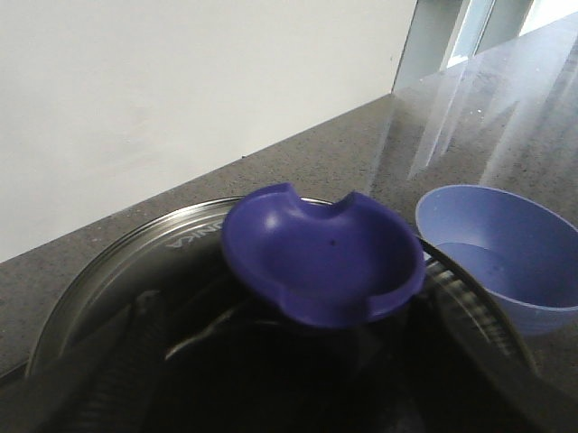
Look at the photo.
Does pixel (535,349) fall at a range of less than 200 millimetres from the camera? No.
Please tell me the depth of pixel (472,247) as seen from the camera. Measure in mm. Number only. 417
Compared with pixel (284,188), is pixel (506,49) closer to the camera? No.
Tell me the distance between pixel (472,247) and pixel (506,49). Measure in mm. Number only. 815
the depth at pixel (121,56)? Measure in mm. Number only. 348
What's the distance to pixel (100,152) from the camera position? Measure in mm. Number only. 374
